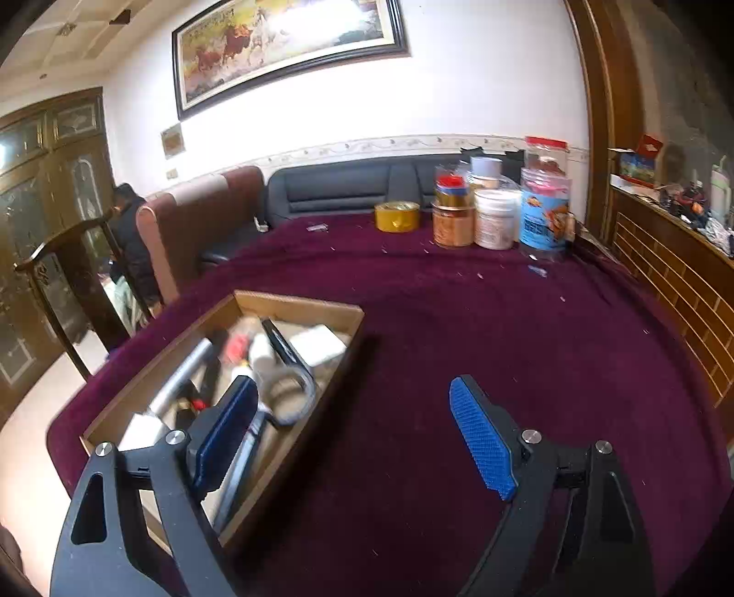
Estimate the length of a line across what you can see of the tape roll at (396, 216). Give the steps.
Physical span ≈ 10.2 cm
Edges: (375, 217), (419, 217)
Span in pixels = 419 - 375 = 44 px
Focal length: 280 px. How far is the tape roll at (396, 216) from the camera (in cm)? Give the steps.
Distance = focal length * physical span / span in pixels = 280 * 10.2 / 44 = 64.9 cm
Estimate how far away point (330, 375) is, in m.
0.24
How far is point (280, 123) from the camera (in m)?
1.60
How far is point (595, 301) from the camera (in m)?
0.31
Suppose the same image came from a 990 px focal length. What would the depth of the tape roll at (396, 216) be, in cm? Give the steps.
Distance = focal length * physical span / span in pixels = 990 * 10.2 / 44 = 229.5 cm
